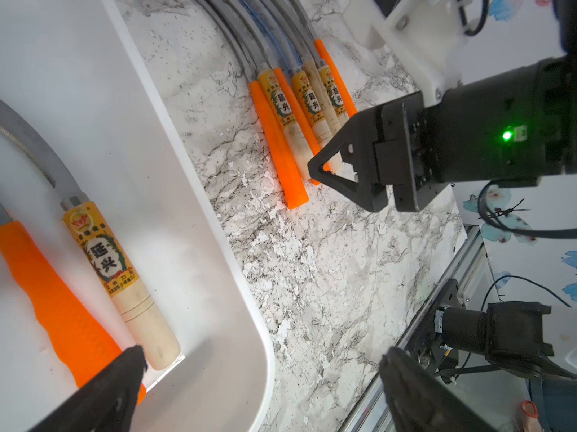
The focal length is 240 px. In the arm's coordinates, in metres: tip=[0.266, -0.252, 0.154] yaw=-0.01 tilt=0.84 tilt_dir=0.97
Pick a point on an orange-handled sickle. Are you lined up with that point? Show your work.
Orange-handled sickle: pixel (59, 298)
Spot straight below the gripper: (173, 309)
Offset right in the picture ≈ -0.078 m
Offset up in the picture ≈ 0.014 m
Picture right, in the arm's axes = (cos(yaw), sin(yaw)) = (cos(-0.01), sin(-0.01)) = (1.000, -0.010)
Picture up, in the arm's axes = (-sin(yaw), cos(yaw)) = (0.010, 1.000)
Move = offset right × picture right + offset up × picture up = -0.078 × (1.000, -0.010) + 0.014 × (0.010, 1.000) = (-0.078, 0.015) m
Goal = tip + move = (0.266, -0.252) + (-0.078, 0.015) = (0.188, -0.237) m
Distance to move = √((-0.078)² + 0.015²) = 0.079 m
Lined up (within 0.02 m)? 0.079 ≥ 0.02, so no
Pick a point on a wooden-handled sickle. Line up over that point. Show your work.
Wooden-handled sickle: pixel (118, 272)
Spot straight below the gripper: (173, 309)
Offset right in the picture ≈ -0.046 m
Offset up in the picture ≈ 0.031 m
Picture right, in the arm's axes = (cos(yaw), sin(yaw)) = (cos(-0.01), sin(-0.01)) = (1.000, -0.010)
Picture up, in the arm's axes = (-sin(yaw), cos(yaw)) = (0.010, 1.000)
Move = offset right × picture right + offset up × picture up = -0.046 × (1.000, -0.010) + 0.031 × (0.010, 1.000) = (-0.046, 0.031) m
Goal = tip + move = (0.266, -0.252) + (-0.046, 0.031) = (0.220, -0.221) m
Distance to move = √((-0.046)² + 0.031²) = 0.055 m
Lined up already (within 0.02 m)? 0.055 ≥ 0.02, so no
